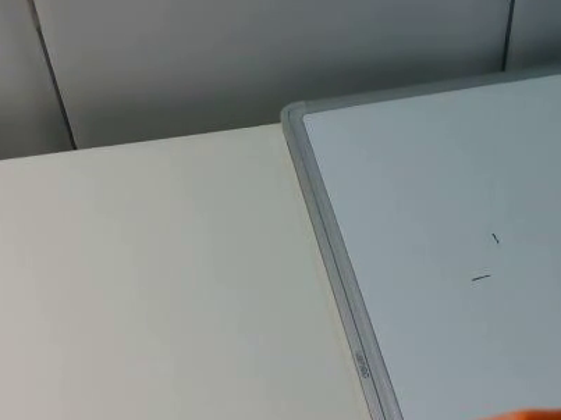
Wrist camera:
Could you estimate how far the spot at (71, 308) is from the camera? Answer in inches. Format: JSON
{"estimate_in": 23}
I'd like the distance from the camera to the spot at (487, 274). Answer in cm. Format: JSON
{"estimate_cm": 58}
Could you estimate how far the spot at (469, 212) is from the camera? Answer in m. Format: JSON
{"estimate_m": 0.63}
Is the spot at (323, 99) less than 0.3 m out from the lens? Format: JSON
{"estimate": false}
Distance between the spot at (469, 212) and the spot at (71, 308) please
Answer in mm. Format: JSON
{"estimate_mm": 292}
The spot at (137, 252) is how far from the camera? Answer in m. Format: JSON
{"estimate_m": 0.63}
